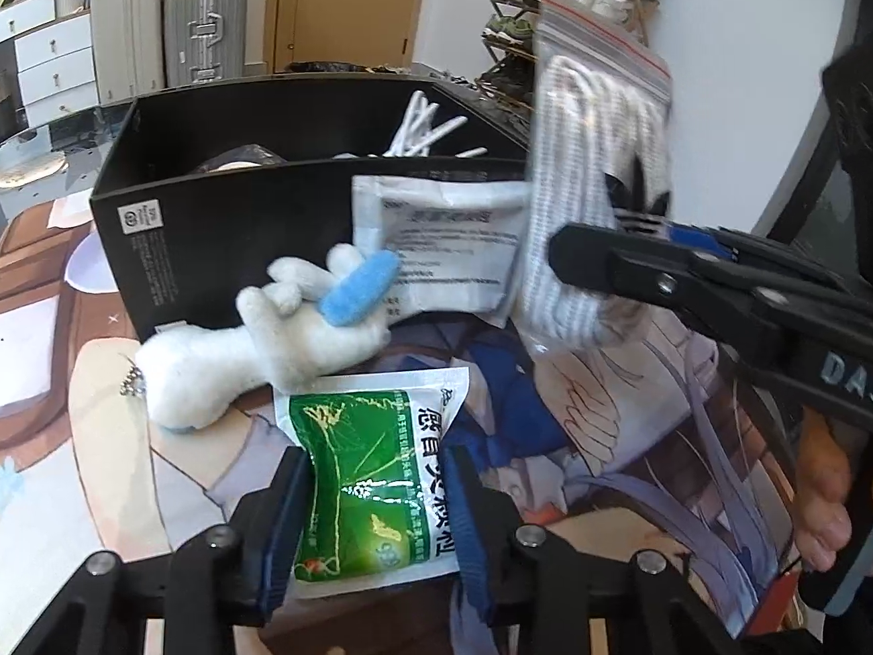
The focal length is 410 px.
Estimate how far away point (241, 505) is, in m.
0.090
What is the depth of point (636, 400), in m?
0.172
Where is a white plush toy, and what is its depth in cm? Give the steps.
Pixel: (191, 369)
Edges: (237, 297), (282, 391)
Size in the image = √((282 − 237)² + (391 − 297)²) = 104 px
Physical size ≈ 3.4 cm
Depth = focal length × physical size ÷ size in the image = 410 × 3.4 ÷ 104 = 13.4 cm
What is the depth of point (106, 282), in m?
0.172
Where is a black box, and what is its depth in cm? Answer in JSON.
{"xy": [187, 239], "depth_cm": 11.8}
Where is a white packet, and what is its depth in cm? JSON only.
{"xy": [455, 236], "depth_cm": 15.0}
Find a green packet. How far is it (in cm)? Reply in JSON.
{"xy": [378, 527], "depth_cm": 11.3}
